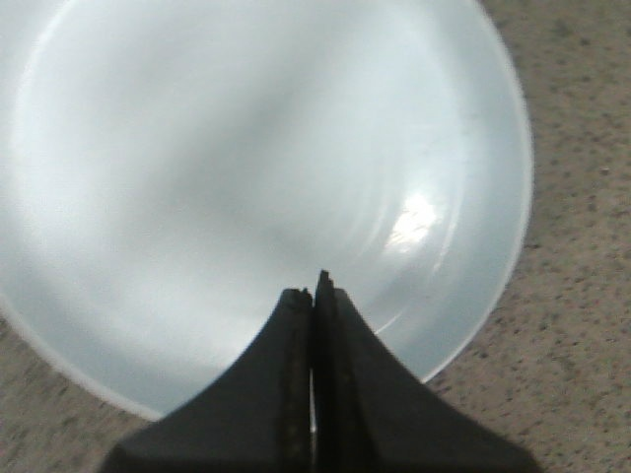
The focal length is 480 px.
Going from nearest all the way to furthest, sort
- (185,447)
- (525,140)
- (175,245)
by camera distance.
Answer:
(185,447), (525,140), (175,245)

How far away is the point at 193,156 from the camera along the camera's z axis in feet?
0.555

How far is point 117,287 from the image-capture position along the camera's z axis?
17.4cm

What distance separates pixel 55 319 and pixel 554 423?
186mm

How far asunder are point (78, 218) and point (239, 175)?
0.192ft

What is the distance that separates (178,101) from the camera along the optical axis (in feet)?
0.549

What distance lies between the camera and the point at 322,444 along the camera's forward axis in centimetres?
8.6

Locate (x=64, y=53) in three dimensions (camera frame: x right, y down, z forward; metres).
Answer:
(-0.084, -0.054, 0.162)

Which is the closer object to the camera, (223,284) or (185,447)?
(185,447)

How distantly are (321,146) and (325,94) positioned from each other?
18 millimetres

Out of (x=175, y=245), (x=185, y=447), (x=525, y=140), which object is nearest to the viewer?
(x=185, y=447)

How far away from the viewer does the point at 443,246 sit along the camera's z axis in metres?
0.169

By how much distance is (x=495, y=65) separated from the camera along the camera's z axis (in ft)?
0.489

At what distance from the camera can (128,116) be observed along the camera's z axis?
16.8cm

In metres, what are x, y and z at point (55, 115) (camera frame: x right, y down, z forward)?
(-0.089, -0.034, 0.166)

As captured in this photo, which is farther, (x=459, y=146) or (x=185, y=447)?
(x=459, y=146)

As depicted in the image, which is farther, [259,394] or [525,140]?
[525,140]

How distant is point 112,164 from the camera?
0.555ft

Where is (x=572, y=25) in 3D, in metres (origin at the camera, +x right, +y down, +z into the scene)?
(0.088, -0.065, 0.167)

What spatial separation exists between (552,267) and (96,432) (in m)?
0.178

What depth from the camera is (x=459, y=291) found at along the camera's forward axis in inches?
6.44

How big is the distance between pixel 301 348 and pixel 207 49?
117mm

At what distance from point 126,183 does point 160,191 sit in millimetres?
12
